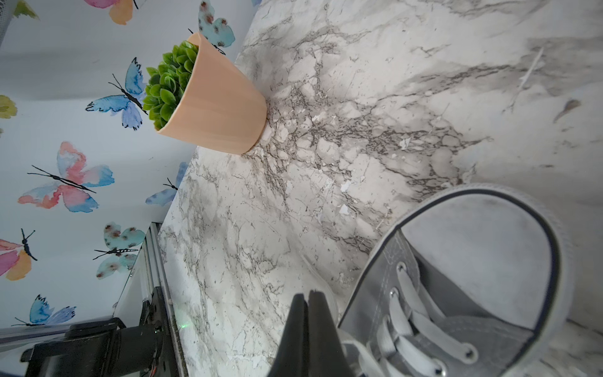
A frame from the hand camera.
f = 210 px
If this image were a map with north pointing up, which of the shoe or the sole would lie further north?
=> the sole
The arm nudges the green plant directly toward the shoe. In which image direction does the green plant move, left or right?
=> right
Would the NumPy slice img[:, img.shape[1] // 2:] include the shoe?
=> yes
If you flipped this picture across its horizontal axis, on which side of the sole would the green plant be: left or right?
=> left
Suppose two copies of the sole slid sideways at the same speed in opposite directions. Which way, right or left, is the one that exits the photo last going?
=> left
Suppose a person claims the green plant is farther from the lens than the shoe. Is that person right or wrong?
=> right
